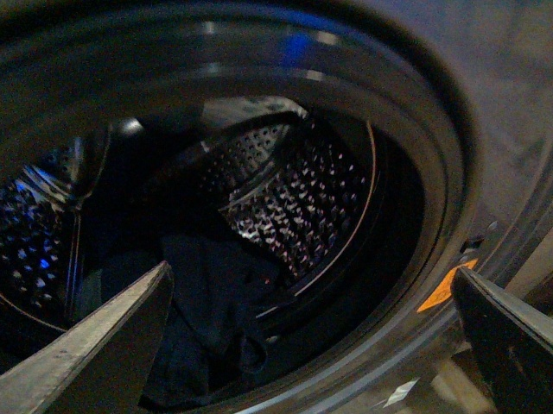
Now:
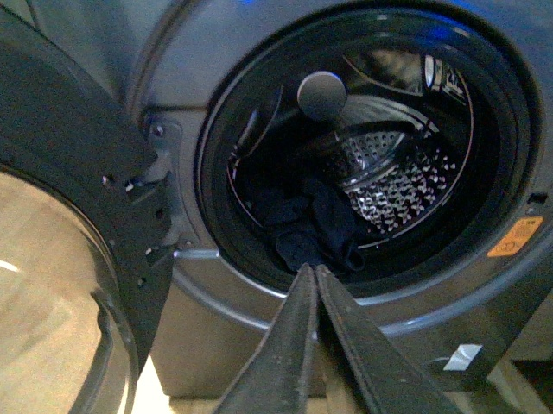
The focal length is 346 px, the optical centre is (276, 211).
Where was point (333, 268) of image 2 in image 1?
[235, 369]
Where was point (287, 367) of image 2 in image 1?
on the gripper
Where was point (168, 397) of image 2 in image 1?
out of view
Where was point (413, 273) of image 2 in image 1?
[332, 348]
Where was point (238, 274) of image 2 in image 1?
out of view
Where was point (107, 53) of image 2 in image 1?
out of view
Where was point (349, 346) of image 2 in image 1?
on the gripper
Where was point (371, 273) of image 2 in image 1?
[283, 360]
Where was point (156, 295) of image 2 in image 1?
out of view
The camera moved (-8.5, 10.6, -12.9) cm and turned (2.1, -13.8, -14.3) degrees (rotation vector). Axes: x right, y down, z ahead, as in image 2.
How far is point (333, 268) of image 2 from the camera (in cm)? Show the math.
Same point in image 1: (235, 369)
Lens distortion: small
Corrected for the turn = (235, 369) rotated by (-2.1, 13.8, 14.3) degrees = (278, 378)
Shift in y = 378 − 268 = 110 px
Pixels from centre = 378 − 211 = 167 px
Depth = (focal length × move down − pixels from centre × move ahead) / shift = (346 × 10.6 − 167 × (-12.9)) / 110 = (3667.6 − (-2154.3)) / 110 = 5821.9 / 110 = 52.9 cm
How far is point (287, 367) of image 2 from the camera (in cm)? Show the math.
Same point in image 1: it moves with the camera, so can't triangulate
Estimated depth ≈ 6.2 cm
